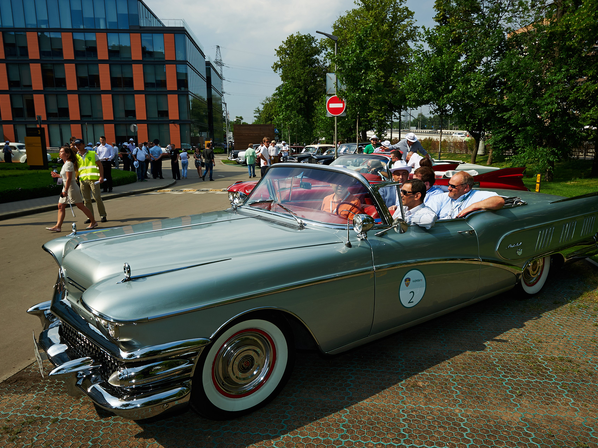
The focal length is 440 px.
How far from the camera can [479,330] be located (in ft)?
13.6

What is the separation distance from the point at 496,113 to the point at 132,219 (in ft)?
57.3

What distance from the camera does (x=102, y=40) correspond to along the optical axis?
5134 cm

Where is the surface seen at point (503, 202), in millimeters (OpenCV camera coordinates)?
(2051, -220, 4290)

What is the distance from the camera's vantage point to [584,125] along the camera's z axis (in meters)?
17.3

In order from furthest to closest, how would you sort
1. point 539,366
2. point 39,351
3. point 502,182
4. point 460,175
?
point 502,182, point 460,175, point 539,366, point 39,351

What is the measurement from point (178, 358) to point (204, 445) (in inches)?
24.5

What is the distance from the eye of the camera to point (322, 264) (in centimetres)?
299

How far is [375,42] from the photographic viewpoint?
75.3 ft

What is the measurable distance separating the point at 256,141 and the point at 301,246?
3758 cm

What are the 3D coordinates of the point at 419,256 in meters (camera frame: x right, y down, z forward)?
(0.97, 0.26, 3.47)

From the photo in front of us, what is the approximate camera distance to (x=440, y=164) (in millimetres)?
10996

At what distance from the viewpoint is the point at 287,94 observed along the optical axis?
1985 inches

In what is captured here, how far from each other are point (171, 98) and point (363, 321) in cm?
5491

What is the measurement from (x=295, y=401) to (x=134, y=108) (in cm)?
5548

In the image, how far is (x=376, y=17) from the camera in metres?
42.2

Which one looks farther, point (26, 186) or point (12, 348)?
point (26, 186)

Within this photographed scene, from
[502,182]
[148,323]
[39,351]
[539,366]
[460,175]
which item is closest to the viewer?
[148,323]

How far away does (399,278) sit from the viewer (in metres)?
3.36

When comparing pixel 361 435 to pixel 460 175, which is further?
pixel 460 175

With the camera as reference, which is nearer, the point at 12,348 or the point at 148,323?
the point at 148,323

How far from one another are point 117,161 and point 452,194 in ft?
88.1

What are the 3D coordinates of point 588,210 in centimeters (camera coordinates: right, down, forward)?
(348, -16, 513)
